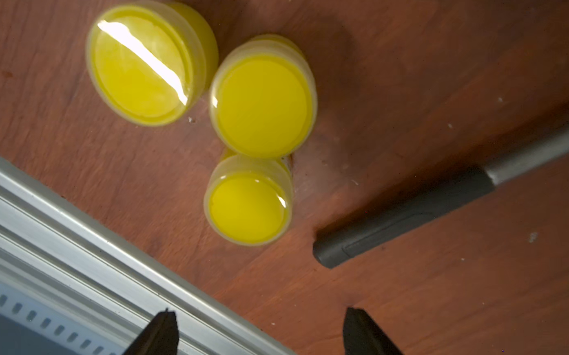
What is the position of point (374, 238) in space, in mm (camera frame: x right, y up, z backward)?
(41, -27, -134)

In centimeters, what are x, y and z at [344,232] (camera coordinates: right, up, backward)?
(2.8, -2.5, -13.7)

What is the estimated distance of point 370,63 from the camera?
0.107 m

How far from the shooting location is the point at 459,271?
16.2 centimetres

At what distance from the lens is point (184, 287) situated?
0.584ft

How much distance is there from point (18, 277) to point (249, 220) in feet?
0.619

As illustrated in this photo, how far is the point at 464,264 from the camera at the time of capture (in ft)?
0.520

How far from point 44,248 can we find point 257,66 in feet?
0.599

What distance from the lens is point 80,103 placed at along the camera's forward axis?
117 millimetres

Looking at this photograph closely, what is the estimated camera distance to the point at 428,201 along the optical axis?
4.93 inches

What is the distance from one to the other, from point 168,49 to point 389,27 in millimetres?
77

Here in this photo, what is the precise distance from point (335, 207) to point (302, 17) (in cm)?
8.2

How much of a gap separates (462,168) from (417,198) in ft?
0.078

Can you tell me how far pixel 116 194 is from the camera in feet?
0.465

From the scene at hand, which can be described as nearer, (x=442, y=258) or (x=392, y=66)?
(x=392, y=66)

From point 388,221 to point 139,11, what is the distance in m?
0.122

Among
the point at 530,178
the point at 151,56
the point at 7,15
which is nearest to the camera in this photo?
the point at 151,56

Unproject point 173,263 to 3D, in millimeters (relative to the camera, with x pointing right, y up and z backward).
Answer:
(-69, -49, -165)

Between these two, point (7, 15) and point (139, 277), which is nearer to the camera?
point (7, 15)

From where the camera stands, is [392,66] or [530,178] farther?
[530,178]

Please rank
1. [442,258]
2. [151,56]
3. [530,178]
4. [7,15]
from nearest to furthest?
[151,56], [7,15], [530,178], [442,258]

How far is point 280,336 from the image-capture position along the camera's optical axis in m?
0.196

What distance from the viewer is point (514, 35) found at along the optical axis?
0.339 feet
